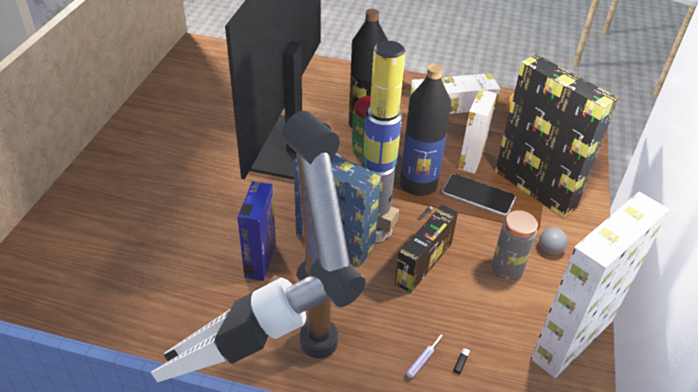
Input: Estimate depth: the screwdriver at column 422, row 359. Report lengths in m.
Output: That's 1.19m.
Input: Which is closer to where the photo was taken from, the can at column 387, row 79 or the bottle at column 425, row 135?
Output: Pretty sure it's the can.
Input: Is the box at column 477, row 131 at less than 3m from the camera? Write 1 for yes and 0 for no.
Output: 1
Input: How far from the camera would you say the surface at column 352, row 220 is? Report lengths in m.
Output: Maybe 1.28m.
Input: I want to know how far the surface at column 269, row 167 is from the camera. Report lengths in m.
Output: 1.56m from the camera.
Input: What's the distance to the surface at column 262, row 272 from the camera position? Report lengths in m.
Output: Somewhere near 1.31m.
